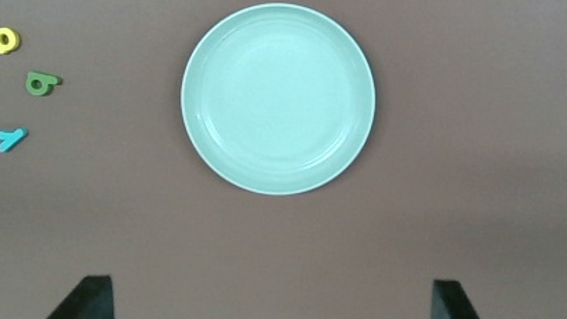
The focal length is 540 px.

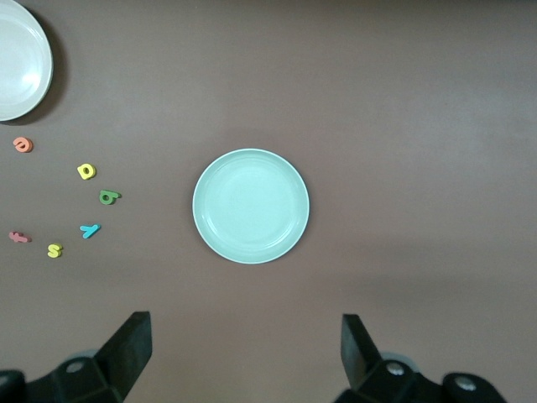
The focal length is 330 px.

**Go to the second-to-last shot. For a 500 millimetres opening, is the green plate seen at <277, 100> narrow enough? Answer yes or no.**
yes

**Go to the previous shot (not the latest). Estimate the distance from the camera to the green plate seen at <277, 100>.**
577 millimetres

